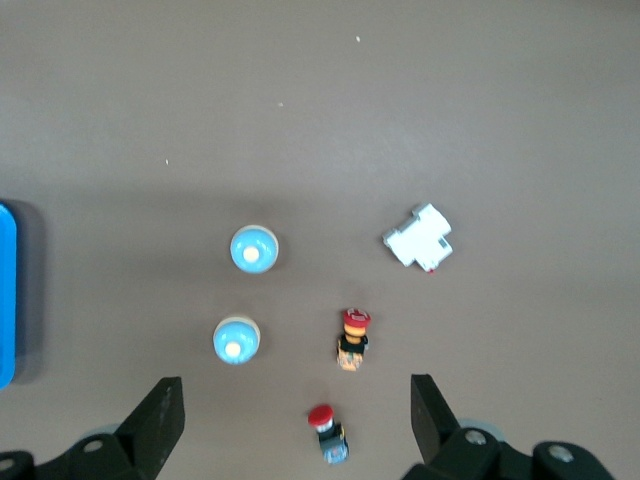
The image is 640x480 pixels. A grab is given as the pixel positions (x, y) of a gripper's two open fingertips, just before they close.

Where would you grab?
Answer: [[232, 228], [278, 267]]

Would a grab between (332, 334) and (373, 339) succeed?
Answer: Yes

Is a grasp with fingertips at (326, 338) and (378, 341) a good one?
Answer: Yes

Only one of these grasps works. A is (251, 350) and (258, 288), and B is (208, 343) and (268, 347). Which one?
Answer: B

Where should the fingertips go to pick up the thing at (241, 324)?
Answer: [[211, 324], [264, 348]]

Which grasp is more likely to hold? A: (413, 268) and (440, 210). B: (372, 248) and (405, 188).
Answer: A

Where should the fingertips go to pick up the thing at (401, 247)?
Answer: [[403, 266], [439, 209]]

